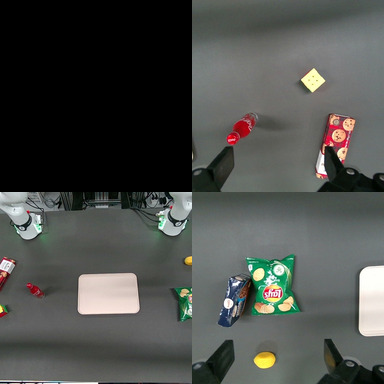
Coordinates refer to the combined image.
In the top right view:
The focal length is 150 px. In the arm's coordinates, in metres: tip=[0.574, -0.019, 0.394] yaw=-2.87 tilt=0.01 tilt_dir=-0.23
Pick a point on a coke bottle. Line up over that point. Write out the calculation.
Coke bottle: pixel (242, 128)
Spot straight below the gripper: (285, 96)
Gap right in the picture ≈ -0.125 m
Gap up in the picture ≈ -0.072 m
Picture right, in the arm's axes = (cos(yaw), sin(yaw)) = (cos(-2.87), sin(-2.87)) = (-0.963, -0.268)
Picture up, in the arm's axes = (-sin(yaw), cos(yaw)) = (0.268, -0.963)
Move = gap right × picture right + gap up × picture up = -0.125 × (-0.963, -0.268) + (-0.072) × (0.268, -0.963) = (0.101, 0.103) m
New position = tip + move = (0.574, -0.019) + (0.101, 0.103) = (0.675, 0.084) m
Distance to move = √(0.101² + 0.103²) = 0.144 m
Lined up already (within 0.02 m)? 0.144 ≥ 0.02, so no
